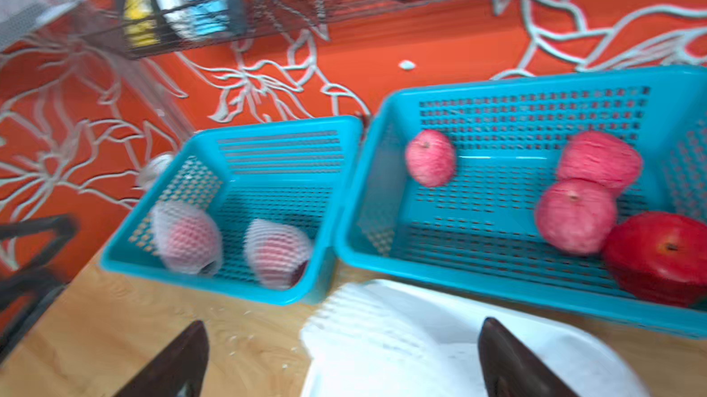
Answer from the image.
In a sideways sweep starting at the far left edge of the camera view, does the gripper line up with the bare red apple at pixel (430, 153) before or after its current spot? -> After
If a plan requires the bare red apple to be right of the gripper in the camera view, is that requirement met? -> Yes
